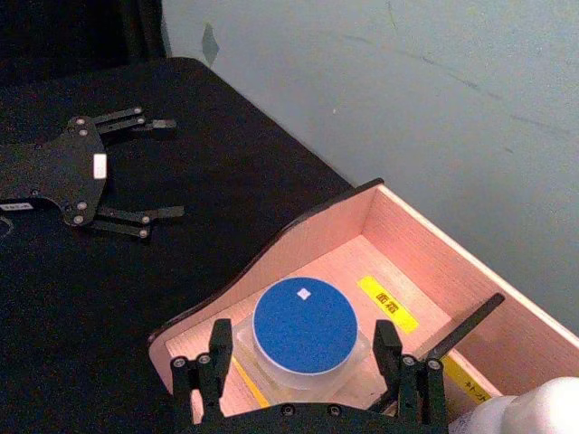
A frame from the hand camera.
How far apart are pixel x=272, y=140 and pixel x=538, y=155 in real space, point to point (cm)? approx 34.3 cm
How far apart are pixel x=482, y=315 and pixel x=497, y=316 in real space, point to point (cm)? approx 2.9 cm
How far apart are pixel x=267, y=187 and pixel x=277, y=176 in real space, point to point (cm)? approx 2.6 cm
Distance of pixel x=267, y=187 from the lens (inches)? 18.0 in from the camera.
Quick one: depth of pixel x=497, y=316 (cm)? 21.6 cm, roughly.
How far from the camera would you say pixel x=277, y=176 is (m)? It's 0.473 m away.
